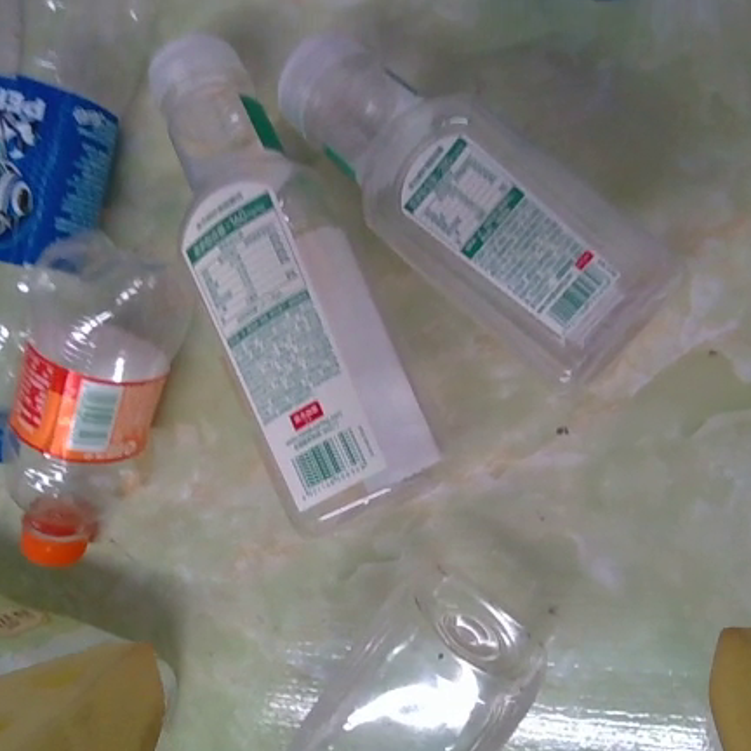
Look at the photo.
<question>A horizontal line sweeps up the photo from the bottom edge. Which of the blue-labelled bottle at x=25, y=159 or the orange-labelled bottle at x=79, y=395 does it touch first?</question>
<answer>The orange-labelled bottle</answer>
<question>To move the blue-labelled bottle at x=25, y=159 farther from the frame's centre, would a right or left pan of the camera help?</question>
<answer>Right</answer>
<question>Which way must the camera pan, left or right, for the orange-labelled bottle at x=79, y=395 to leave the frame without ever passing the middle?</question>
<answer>Right</answer>
